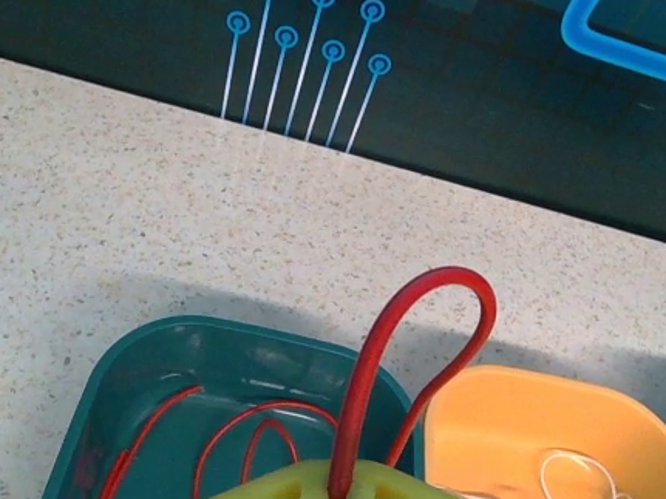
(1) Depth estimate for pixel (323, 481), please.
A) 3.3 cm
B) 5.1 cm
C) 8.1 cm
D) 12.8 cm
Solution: C
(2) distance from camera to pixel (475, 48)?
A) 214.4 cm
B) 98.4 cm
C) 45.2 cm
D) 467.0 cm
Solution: C
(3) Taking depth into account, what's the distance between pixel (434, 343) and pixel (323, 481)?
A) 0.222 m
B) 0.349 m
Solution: B
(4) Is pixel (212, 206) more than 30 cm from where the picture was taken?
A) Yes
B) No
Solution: A
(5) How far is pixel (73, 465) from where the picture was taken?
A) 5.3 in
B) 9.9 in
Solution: B
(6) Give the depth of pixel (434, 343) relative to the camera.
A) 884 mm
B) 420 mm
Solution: B
